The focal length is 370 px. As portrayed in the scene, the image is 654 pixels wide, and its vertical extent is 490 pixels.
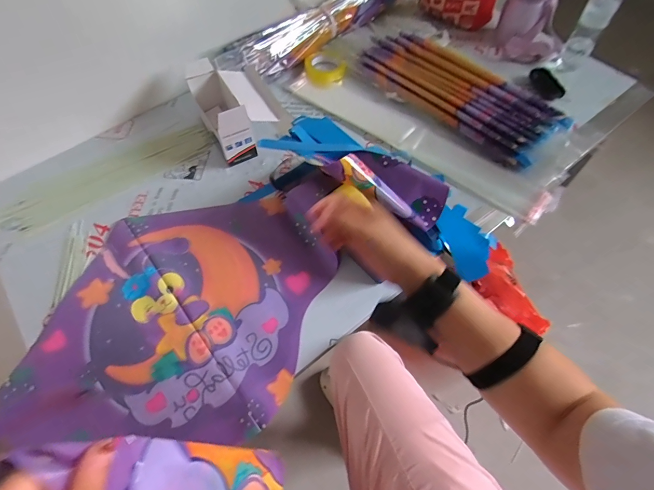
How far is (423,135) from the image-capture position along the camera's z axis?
89.2cm

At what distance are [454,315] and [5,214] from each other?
97.8 cm

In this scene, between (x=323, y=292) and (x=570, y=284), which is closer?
(x=323, y=292)

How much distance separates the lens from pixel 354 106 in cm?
102.8

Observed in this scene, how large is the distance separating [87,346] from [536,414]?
70.1cm

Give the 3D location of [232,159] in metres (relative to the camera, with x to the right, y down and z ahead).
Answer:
(-0.220, -0.200, 0.851)

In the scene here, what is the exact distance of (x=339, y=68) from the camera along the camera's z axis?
1.02 meters

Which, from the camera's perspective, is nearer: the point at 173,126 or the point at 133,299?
the point at 133,299

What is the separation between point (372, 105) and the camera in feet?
3.29

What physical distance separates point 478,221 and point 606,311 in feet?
2.49

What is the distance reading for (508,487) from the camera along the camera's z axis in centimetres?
92.6

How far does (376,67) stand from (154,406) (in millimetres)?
953

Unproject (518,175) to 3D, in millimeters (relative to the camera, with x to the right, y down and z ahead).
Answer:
(441, -160, 845)

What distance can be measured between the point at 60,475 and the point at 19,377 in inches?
21.25

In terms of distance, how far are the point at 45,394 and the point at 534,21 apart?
1.45m

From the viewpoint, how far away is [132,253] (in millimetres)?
749

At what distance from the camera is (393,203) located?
692 millimetres

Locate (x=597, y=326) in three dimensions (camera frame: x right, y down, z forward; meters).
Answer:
(0.909, 0.275, 1.231)

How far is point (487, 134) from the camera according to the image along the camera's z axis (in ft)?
2.84

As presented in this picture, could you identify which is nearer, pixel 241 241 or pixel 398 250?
pixel 398 250

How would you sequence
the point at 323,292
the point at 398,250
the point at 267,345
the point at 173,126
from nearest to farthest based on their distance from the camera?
the point at 398,250
the point at 267,345
the point at 323,292
the point at 173,126

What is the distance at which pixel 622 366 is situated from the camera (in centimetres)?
119.4

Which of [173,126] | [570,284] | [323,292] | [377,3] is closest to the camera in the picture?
[323,292]
